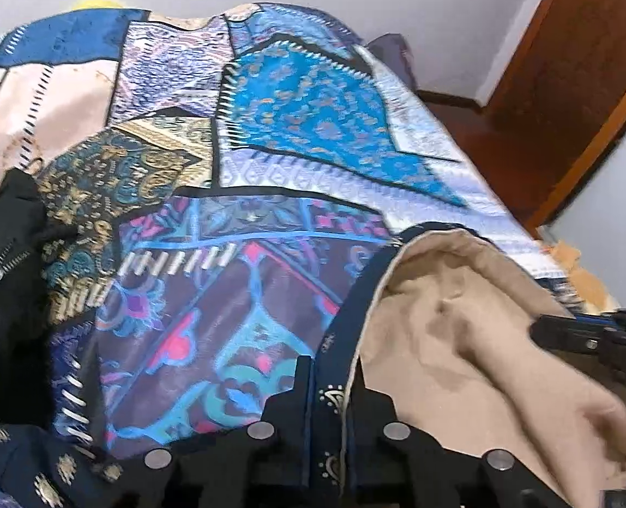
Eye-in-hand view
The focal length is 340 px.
The spot at pixel (259, 212) is at a depth of 7.9 in.
When the spot at pixel (493, 35) and the spot at pixel (560, 228) are compared by distance to the camera, the closer is the spot at pixel (560, 228).
The estimated depth of the spot at pixel (276, 217) from the camera is 7.9 in.
